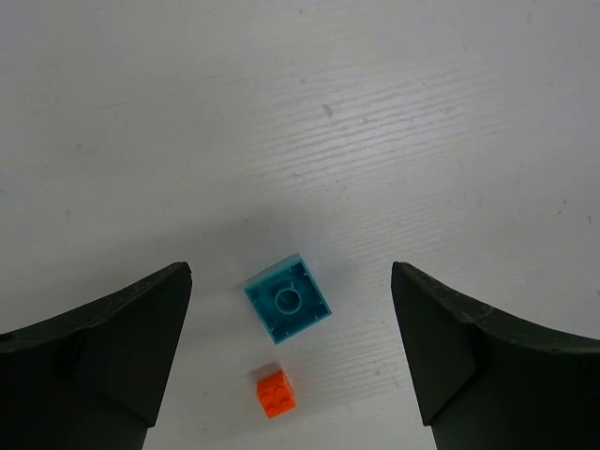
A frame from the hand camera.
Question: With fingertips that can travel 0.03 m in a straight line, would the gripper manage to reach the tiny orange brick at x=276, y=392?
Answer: no

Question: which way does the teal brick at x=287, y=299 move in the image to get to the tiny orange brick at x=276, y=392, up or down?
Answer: down

